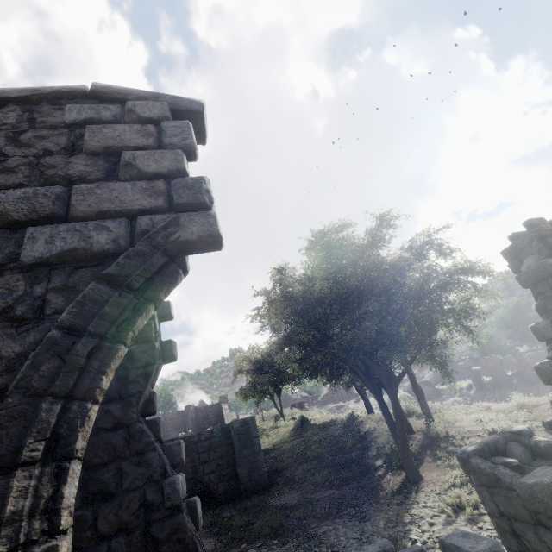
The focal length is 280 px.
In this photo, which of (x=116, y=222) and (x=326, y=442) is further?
(x=326, y=442)

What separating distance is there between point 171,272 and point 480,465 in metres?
6.00

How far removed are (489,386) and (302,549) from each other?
51006 millimetres

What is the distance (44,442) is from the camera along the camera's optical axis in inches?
55.9

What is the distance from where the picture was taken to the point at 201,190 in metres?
2.41

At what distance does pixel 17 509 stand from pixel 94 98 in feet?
11.7

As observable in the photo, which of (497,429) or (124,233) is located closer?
(124,233)

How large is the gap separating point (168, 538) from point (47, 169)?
452cm

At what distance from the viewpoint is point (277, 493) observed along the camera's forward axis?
1184 cm

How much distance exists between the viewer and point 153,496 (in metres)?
3.78

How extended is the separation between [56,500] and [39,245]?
5.08 feet

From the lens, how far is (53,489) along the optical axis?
1399 millimetres

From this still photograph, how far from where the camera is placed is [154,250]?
6.70 ft

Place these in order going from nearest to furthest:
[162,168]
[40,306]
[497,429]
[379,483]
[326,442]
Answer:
[40,306]
[162,168]
[379,483]
[497,429]
[326,442]

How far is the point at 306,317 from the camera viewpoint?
35.7ft

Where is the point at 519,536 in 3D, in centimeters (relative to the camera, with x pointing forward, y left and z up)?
(427, -377, -402)

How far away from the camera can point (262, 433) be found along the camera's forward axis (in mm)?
25562

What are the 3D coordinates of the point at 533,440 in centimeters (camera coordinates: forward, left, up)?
(491, -458, -293)

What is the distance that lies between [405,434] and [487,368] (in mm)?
46509

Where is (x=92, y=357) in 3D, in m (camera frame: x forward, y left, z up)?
(1.71, 1.14, -0.51)

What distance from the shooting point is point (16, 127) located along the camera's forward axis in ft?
8.65

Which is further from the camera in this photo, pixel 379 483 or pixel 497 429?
pixel 497 429

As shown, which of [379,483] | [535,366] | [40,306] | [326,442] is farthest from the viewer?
[326,442]
